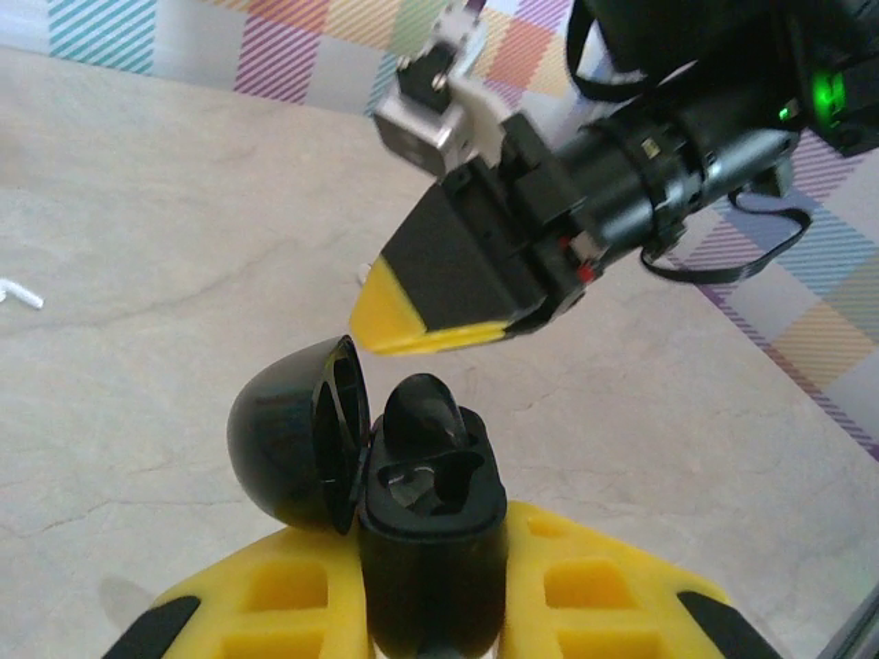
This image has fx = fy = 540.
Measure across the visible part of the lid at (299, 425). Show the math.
Physical span ≈ 2.6 cm
Edge pixels: (299, 352), (299, 526)
Span in the image = 526 - 352 = 174 px
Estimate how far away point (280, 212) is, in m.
0.477
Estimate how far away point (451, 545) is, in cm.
6.3
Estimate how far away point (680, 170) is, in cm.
21.1
